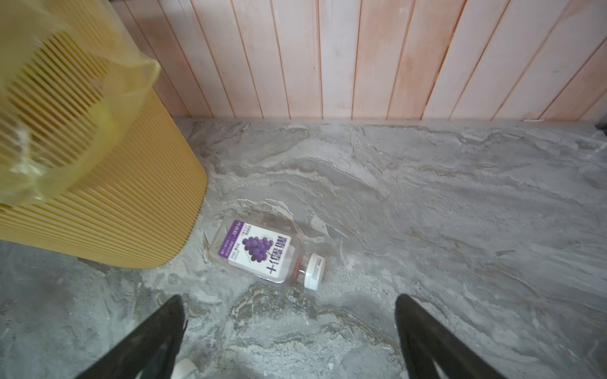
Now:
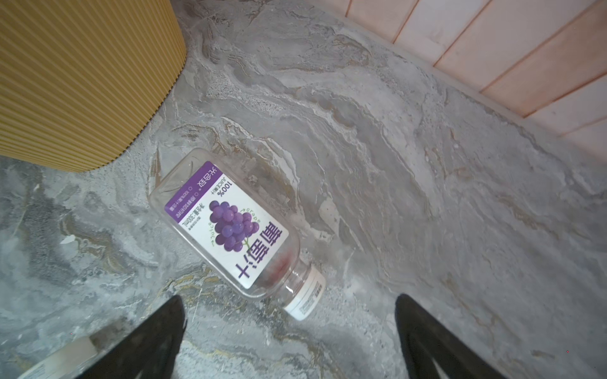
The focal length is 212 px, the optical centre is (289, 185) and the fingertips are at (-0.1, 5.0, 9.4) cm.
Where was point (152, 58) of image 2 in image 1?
[192, 184]
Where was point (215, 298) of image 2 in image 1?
[263, 307]
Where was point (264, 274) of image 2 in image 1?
[284, 264]
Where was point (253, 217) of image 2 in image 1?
[268, 238]
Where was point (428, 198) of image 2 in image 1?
[376, 189]
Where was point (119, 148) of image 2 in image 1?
[182, 240]
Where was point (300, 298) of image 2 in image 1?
[309, 271]
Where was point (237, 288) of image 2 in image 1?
[271, 281]
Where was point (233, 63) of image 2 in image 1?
[234, 169]
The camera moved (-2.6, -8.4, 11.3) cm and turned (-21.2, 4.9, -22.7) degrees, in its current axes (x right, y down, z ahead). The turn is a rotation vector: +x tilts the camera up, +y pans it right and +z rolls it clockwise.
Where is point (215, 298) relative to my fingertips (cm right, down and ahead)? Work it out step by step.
Same point in image 1: (263, 307)
Lens distortion: small
Corrected for the turn = (263, 307) rotated by (21.2, -4.9, 22.7) degrees = (222, 200)
Shift in y = 200 − 298 = -98 px
Pixels from centre = 200 − 185 = 15 px
Depth = (focal length × move down − pixels from centre × move ahead) ÷ shift = (212 × (-8.4) − 15 × 11.3) ÷ (-98) = (-1780.8 − 169.5) ÷ (-98) = -1950.3 ÷ (-98) = 19.9 cm
Right of the camera ≈ -6.9 cm
Down from the camera ≈ 9.9 cm
Offset = (right, down, depth) − fingertips = (-6.9, 9.9, 19.9) − (-0.1, 5.0, 9.4) = (-6.8, 4.9, 10.5) cm
Between the fingers? no
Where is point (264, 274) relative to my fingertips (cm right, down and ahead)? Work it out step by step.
Same point in image 1: (284, 264)
Lens distortion: small
Corrected for the turn = (284, 264) rotated by (21.2, -4.9, 22.7) degrees = (253, 173)
Shift in y = 173 − 274 = -101 px
Pixels from centre = 173 − 185 = -12 px
Depth = (focal length × move down − pixels from centre × move ahead) ÷ shift = (212 × (-8.4) − (-12) × 11.3) ÷ (-101) = (-1780.8 − (-135.6)) ÷ (-101) = -1645.2 ÷ (-101) = 16.3 cm
Right of the camera ≈ -1.9 cm
Down from the camera ≈ 6.4 cm
Offset = (right, down, depth) − fingertips = (-1.9, 6.4, 16.3) − (-0.1, 5.0, 9.4) = (-1.8, 1.4, 6.9) cm
Between the fingers? no
